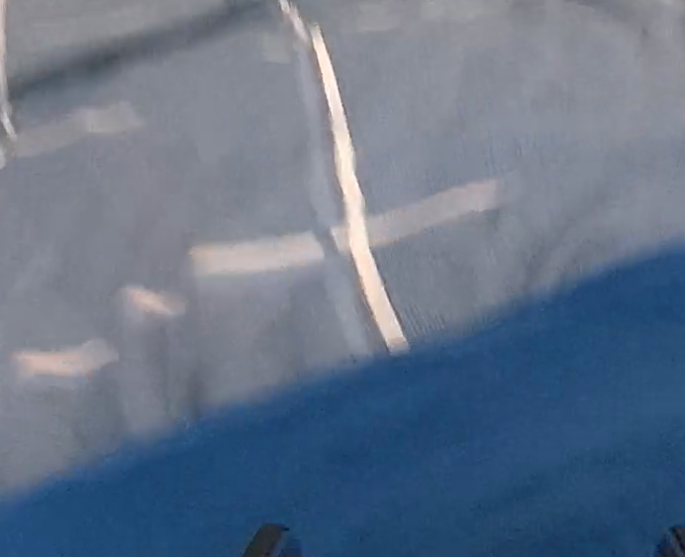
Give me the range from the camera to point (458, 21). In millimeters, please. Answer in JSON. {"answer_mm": 463}
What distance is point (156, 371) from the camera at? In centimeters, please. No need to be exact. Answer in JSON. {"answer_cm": 24}
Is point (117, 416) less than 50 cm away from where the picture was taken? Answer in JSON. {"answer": true}
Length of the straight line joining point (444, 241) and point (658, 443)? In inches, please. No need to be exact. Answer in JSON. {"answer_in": 5}
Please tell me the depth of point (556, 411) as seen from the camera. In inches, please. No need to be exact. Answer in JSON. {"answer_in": 7}
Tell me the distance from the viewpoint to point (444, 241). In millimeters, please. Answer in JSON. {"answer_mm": 274}
